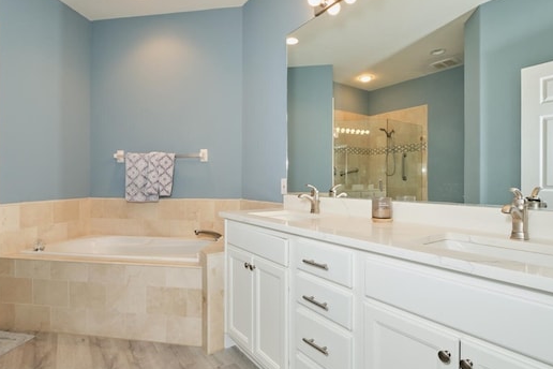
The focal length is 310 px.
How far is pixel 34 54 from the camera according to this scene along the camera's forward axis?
2391 millimetres

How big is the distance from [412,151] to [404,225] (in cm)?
35

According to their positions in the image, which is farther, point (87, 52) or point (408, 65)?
point (87, 52)

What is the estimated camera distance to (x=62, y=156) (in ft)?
8.69

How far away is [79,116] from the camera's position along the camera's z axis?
9.23 feet

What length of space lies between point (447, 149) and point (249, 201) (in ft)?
5.24

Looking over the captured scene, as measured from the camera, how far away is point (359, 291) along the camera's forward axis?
1034 millimetres

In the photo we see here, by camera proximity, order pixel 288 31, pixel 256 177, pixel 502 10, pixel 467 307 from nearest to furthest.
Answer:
pixel 467 307
pixel 502 10
pixel 288 31
pixel 256 177

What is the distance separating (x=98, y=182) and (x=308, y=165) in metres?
2.07

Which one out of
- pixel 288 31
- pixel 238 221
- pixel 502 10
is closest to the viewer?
pixel 502 10

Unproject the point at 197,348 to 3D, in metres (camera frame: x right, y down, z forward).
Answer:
(-0.48, 0.99, 1.95)

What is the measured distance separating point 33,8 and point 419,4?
9.04ft

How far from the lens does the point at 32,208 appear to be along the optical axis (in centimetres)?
239

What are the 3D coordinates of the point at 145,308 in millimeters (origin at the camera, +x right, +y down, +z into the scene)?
(-827, 778, 2019)

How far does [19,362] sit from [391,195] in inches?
87.2

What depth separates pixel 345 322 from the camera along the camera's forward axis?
1082mm

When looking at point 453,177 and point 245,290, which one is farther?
point 245,290

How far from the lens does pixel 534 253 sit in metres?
0.96

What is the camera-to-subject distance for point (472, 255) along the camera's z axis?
2.63 feet

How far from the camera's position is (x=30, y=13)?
2.35m

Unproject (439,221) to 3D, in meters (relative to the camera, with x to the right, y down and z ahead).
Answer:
(0.69, 0.15, 1.31)

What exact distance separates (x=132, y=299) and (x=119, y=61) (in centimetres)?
212

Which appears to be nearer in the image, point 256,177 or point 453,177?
point 453,177
